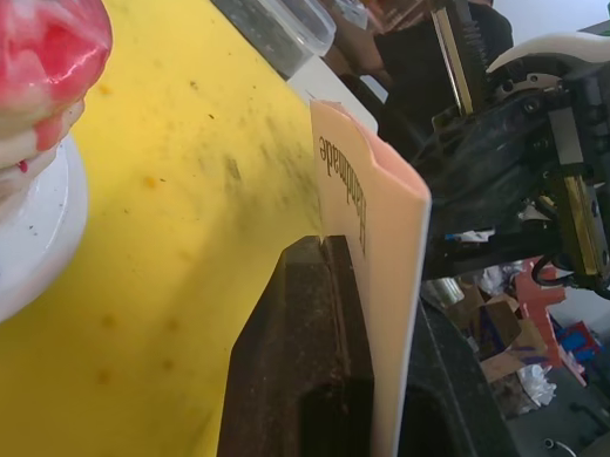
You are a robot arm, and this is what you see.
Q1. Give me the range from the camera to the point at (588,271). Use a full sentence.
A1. The point at (588,271) lies at roughly 0.176 metres from the camera.

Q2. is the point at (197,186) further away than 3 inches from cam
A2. yes

